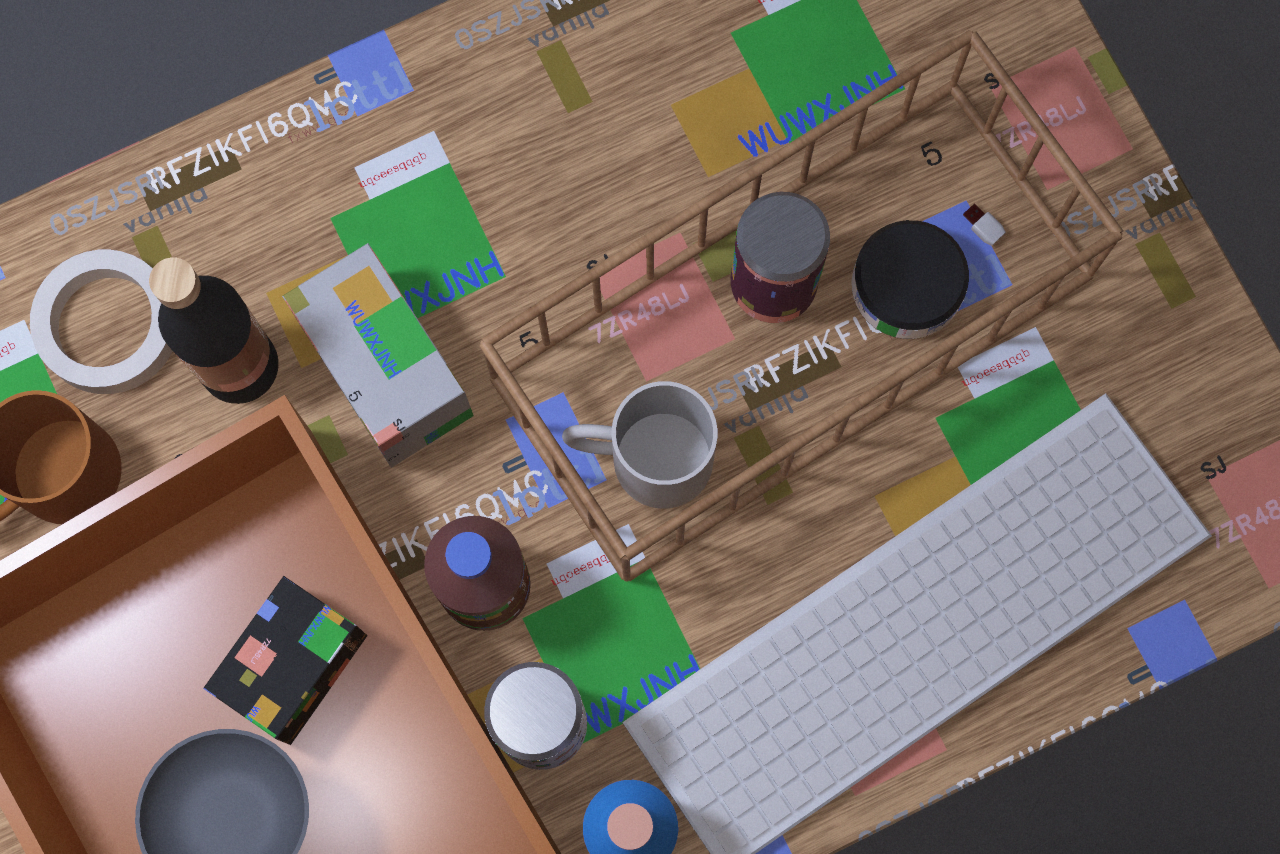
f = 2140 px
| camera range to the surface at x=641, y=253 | 163 centimetres |
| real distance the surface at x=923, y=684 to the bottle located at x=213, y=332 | 56 centimetres |
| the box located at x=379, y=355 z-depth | 153 centimetres |
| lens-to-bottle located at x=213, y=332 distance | 145 centimetres |
